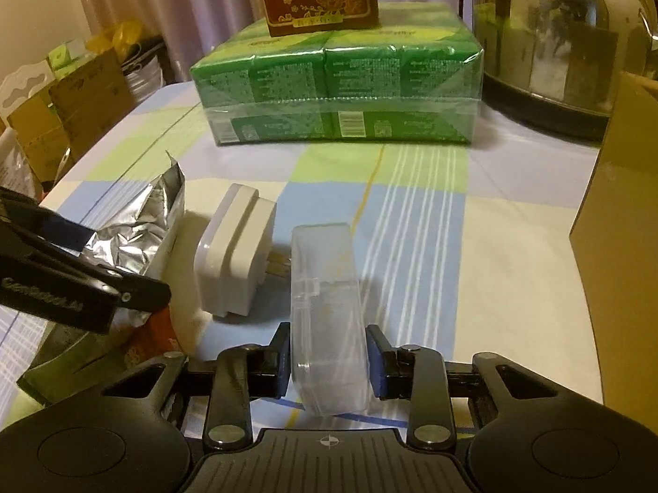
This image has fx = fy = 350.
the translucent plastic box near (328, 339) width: 2.7 cm.
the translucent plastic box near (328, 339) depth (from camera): 12.7 cm.
